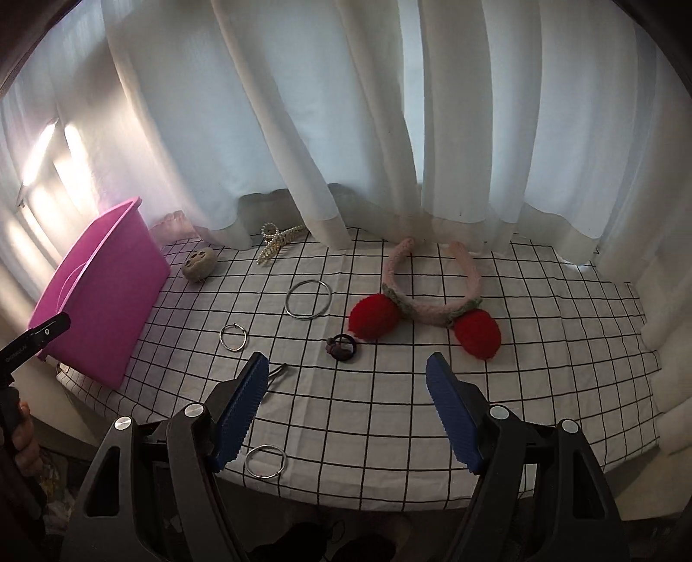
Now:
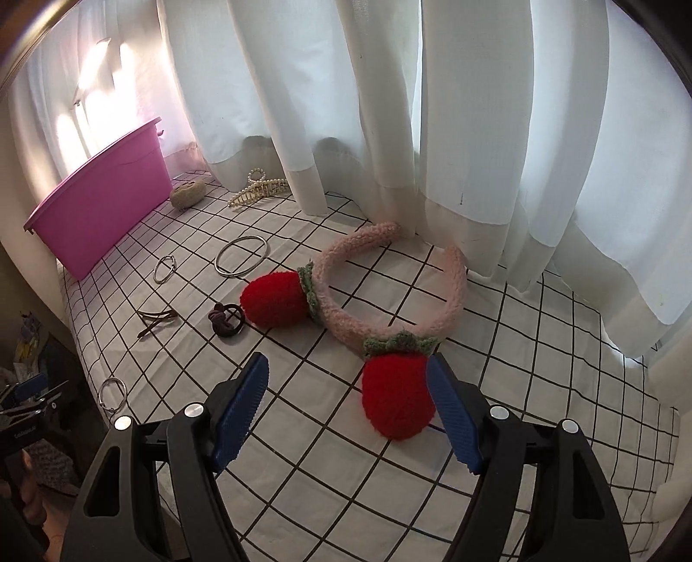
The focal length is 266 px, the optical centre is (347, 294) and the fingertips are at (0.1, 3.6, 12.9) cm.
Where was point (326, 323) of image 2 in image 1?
[417, 316]
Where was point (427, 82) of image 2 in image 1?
[434, 138]
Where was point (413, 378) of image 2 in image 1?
[484, 322]
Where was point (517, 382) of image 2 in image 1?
[525, 304]
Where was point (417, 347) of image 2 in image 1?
[476, 305]
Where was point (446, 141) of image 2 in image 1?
[449, 179]
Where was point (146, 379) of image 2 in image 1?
[298, 427]
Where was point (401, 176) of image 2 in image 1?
[413, 205]
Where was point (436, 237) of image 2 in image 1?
[440, 238]
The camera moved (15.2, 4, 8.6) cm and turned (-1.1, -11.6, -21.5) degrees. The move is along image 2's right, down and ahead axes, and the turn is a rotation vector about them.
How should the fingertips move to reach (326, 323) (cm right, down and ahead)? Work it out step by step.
In image 1: (417, 316)
Lens distortion: small
Without the rotation = (417, 316) rotated by (1.1, 11.6, 21.5) degrees = (464, 349)
Disparity in x = 464 − 326 = 138 px
Pixels from centre = 464 − 347 = 117 px
Depth = (focal length × move right − pixels from centre × move ahead) ÷ disparity = (266 × 15.2 − 117 × 8.6) ÷ 138 = (4043.2 − 1006.2) ÷ 138 = 3037 ÷ 138 = 22.0 cm
Right of the camera = (x − centre x) × depth ÷ focal length = (326 − 347) × 22.0 ÷ 266 = -1.7 cm
Down from the camera = (y − centre y) × depth ÷ focal length = (323 − 294) × 22.0 ÷ 266 = 2.4 cm
Offset = (right, down, depth) − fingertips = (-1.7, 2.4, 22.0) − (0.1, 3.6, 12.9) = (-1.8, -1.2, 9.1) cm
Between the fingers? no
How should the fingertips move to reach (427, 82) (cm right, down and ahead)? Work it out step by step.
In image 1: (434, 138)
Lens distortion: too large to triangulate
Estimated depth ≈ 15.0 cm
Right of the camera ≈ 6.2 cm
Down from the camera ≈ -16.4 cm
Offset = (right, down, depth) − fingertips = (6.2, -16.4, 15.0) − (0.1, 3.6, 12.9) = (6.1, -20.0, 2.1) cm
Between the fingers? no
